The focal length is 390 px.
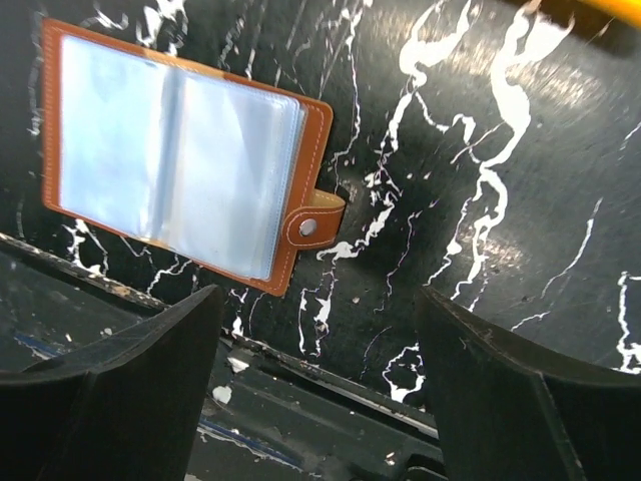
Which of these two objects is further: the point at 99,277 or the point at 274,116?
the point at 99,277

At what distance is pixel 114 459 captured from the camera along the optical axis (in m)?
0.072

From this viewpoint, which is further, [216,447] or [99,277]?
[216,447]

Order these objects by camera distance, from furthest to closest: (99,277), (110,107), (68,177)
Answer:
(99,277) → (68,177) → (110,107)

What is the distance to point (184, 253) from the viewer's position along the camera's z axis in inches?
8.60

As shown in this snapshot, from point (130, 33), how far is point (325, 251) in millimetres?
149

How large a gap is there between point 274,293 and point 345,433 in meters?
0.113

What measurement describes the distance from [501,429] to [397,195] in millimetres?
134

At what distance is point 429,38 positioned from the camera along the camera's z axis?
0.171 metres

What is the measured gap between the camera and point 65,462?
0.062 metres

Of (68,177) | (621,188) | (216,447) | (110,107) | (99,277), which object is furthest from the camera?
(216,447)

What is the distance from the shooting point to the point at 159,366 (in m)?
0.092

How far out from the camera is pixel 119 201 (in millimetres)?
220

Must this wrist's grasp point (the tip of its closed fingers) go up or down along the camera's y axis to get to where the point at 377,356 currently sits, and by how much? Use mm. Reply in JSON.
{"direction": "down", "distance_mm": 46}

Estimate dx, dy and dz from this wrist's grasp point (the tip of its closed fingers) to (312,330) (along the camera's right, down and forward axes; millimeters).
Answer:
(-3, 31, 84)

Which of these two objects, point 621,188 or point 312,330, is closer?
point 621,188

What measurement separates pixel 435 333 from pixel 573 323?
12.2 cm

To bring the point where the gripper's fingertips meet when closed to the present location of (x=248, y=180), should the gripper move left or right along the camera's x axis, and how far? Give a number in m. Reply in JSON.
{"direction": "left", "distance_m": 0.034}

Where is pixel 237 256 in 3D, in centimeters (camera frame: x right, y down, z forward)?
(-4.4, 0.6, 21.0)

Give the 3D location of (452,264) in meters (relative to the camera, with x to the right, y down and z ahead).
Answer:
(0.068, 0.010, 0.202)

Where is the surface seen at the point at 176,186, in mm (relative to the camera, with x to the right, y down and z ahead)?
(-76, -31, 208)

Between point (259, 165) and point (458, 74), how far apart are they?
100mm

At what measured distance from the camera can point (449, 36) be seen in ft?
0.556

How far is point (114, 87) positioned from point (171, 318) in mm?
149

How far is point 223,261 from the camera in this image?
0.699 ft

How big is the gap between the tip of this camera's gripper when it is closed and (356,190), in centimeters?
7.2

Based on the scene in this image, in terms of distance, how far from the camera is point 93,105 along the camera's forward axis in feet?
0.670
